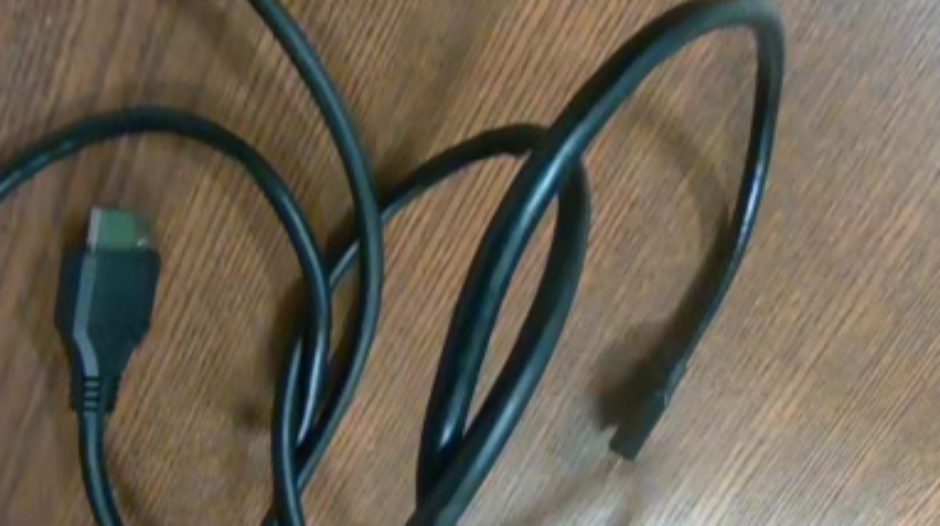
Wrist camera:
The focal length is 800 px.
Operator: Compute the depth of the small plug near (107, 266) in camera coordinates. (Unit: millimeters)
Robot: About 186 millimeters.
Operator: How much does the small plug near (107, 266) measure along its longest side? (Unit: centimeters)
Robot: Somewhere around 4.9 centimeters.
